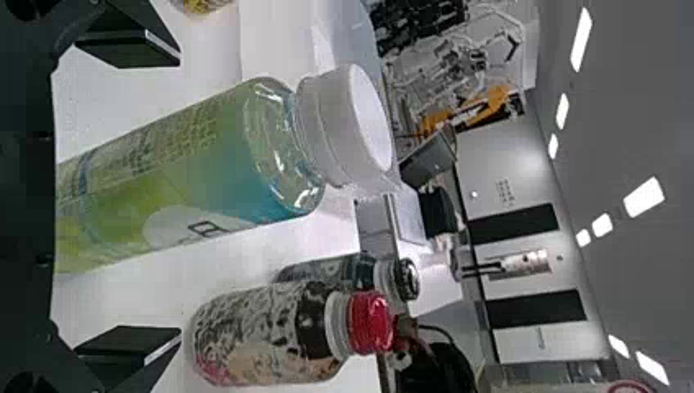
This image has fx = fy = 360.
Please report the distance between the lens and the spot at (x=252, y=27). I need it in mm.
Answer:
377
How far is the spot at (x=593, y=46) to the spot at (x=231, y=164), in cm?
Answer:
558.6
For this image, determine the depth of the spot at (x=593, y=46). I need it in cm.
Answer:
440.6
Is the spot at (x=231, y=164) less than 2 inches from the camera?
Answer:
No.
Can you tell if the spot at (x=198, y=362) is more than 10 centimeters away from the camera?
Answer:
Yes.
